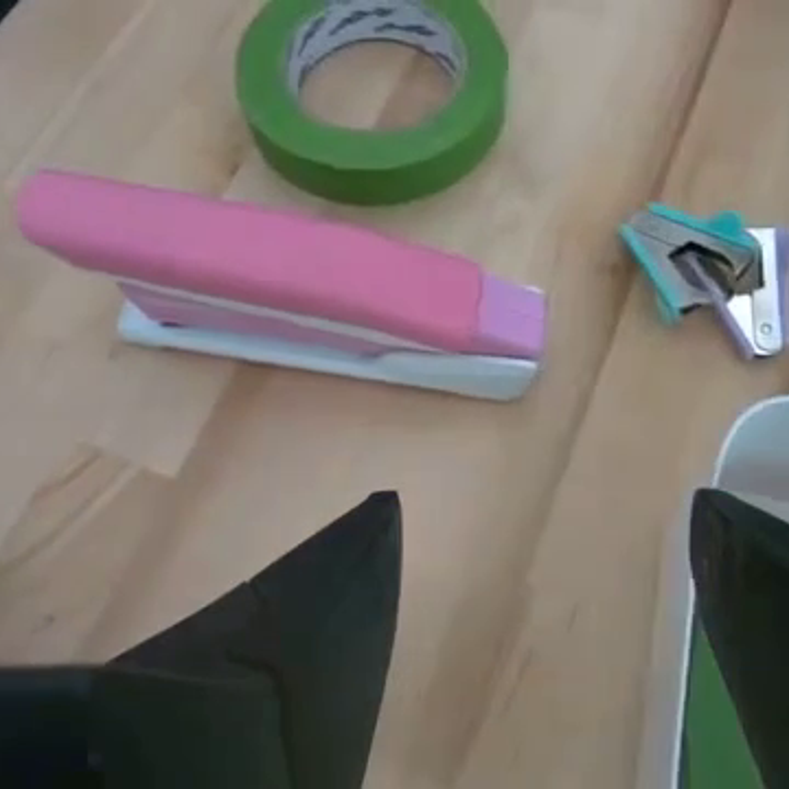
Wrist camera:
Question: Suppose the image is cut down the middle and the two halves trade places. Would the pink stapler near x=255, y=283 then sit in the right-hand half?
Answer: yes

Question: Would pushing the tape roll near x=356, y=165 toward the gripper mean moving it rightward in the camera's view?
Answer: yes

